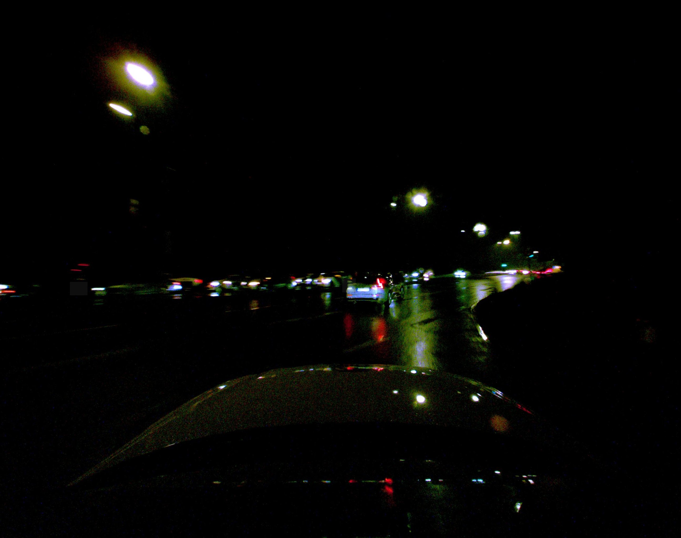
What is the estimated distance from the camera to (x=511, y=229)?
17.2 m

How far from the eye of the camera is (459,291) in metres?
17.0

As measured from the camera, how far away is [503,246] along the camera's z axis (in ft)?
57.2

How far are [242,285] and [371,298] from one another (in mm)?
11722

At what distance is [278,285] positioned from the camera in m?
18.8

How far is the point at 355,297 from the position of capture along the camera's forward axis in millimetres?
9964

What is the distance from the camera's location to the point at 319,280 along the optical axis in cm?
2261

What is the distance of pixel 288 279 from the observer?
1958cm

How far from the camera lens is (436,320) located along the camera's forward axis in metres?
7.57

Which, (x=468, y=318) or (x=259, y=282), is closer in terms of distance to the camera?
(x=468, y=318)

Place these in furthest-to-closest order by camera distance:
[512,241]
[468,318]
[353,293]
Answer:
[512,241]
[353,293]
[468,318]

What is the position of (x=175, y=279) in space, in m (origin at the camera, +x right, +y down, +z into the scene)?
(-13.18, 0.92, 19.80)

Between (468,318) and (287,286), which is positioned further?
(287,286)

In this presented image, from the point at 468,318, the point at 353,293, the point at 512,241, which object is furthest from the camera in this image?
the point at 512,241

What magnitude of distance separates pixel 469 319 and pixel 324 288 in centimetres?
1289

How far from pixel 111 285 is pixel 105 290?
480mm

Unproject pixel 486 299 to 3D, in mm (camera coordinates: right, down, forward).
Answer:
(5832, 1304, 10551)

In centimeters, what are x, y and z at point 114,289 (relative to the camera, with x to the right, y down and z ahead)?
(-1538, 144, 1696)

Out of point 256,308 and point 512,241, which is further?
point 512,241

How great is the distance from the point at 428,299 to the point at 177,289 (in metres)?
18.6

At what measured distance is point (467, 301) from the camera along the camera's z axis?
1157cm

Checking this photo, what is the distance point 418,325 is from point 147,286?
19.8 metres

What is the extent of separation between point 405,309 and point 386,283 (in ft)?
4.76
